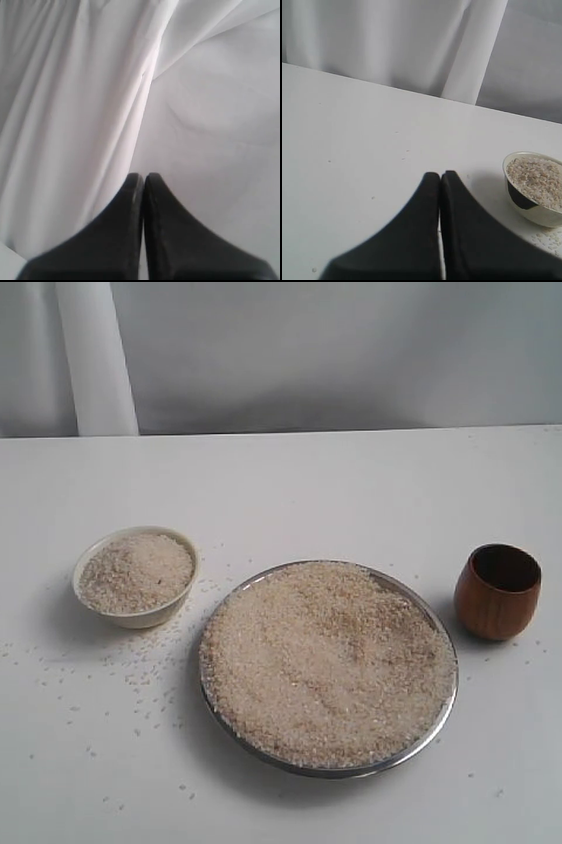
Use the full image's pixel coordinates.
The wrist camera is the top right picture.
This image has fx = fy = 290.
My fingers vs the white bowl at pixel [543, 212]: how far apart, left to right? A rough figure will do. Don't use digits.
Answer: right twelve centimetres
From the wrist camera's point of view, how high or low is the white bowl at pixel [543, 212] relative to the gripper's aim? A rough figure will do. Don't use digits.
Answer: down fourteen centimetres
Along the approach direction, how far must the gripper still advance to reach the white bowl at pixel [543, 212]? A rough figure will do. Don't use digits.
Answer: eighteen centimetres
